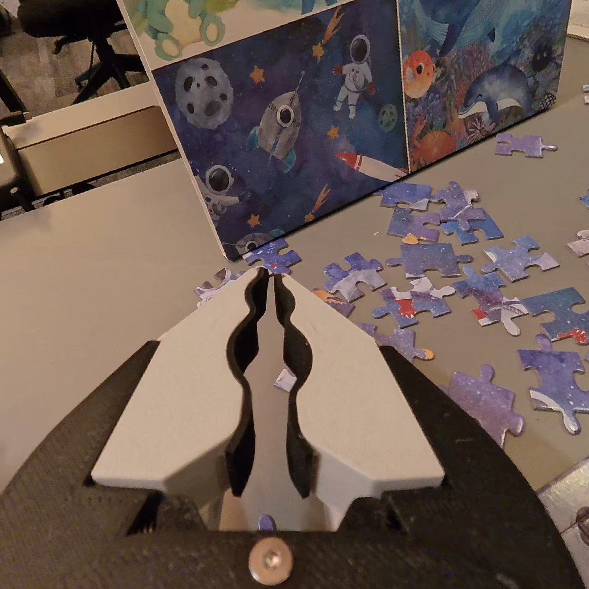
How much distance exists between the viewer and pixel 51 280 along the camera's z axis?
0.244 metres

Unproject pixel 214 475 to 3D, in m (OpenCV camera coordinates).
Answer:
(-0.015, 0.034, 0.065)

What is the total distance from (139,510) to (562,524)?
6.46 inches

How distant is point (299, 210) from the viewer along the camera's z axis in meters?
0.248

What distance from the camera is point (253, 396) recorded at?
0.184m

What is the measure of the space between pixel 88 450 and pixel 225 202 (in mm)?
178

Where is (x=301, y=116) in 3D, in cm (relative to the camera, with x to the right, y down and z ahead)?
(0.3, -10.5, 22.4)

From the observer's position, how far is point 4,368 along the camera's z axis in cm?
20.4

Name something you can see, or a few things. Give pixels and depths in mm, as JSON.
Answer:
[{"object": "picture box", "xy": [313, 88], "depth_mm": 221}]

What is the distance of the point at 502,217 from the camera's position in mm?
250

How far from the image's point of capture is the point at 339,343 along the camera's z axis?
0.097m

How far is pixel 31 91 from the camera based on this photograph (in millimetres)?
2194

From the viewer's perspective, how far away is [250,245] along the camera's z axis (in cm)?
24.2

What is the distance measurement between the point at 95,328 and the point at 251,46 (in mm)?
181
